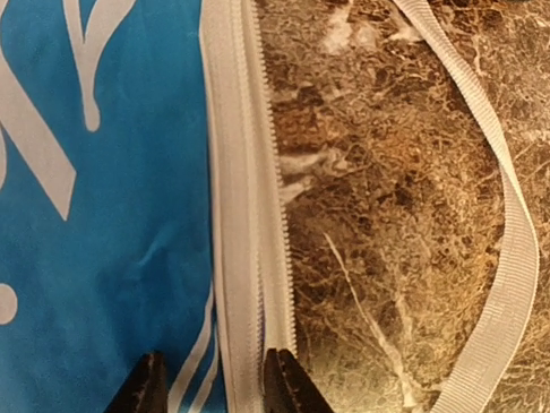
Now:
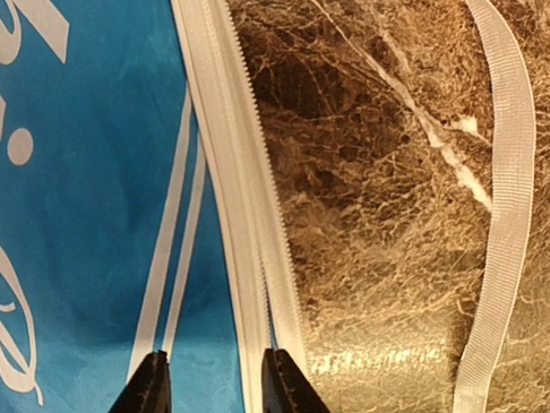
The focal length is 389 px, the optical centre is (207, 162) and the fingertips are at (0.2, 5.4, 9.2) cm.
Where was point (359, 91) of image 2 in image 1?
[351, 357]
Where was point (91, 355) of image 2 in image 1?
out of view
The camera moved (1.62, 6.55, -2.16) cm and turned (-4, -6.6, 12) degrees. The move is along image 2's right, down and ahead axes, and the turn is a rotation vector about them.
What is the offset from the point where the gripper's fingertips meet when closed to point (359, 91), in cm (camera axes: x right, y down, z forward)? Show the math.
Match in image 1: (351, 357)
Lens distortion: too large to triangulate
Depth: about 12.3 cm
Right of the camera: about 5.1 cm
Down from the camera: about -2.4 cm
From the fingertips = (right, down, depth) - fingertips = (5.1, -2.4, 12.3) - (0.2, 5.4, 9.2) = (4.9, -7.8, 3.1) cm
Would closing now pinch that exact spot? no
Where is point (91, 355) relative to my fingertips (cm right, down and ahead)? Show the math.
Match in image 1: out of view, so can't triangulate
Depth: about 12.3 cm
Right of the camera: about -4.2 cm
Down from the camera: about 6.9 cm
From the fingertips = (right, down, depth) - fingertips = (-4.2, 6.9, 12.3) - (0.2, 5.4, 9.2) = (-4.4, 1.5, 3.1) cm
Would closing now pinch that exact spot? no
